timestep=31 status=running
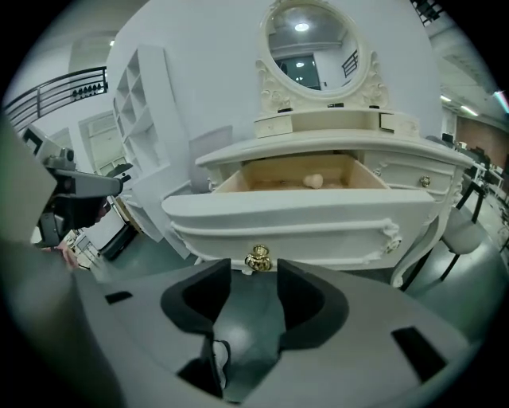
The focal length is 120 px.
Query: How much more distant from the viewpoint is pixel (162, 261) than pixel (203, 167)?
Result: ~62.8 cm.
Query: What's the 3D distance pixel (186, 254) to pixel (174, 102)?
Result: ~132.7 cm.
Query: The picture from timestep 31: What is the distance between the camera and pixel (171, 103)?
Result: ~69.1 cm.
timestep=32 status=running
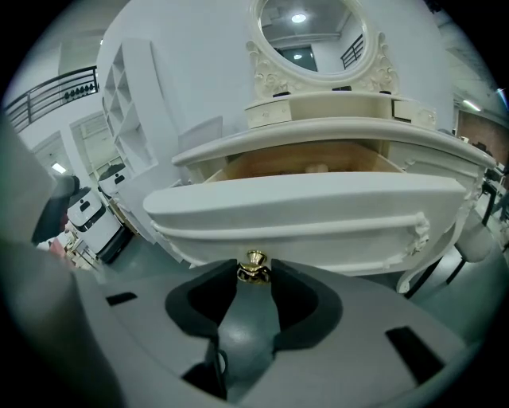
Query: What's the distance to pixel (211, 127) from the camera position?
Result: ~60.3 cm.
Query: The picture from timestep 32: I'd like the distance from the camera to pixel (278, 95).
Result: ~34.4 cm.
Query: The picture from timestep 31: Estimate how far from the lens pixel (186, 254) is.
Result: ~95.0 cm.
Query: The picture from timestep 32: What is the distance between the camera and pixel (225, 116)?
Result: ~58.8 cm.
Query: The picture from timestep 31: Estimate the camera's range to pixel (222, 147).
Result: ~73.2 cm.
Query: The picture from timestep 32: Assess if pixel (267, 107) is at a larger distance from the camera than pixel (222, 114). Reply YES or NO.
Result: NO.
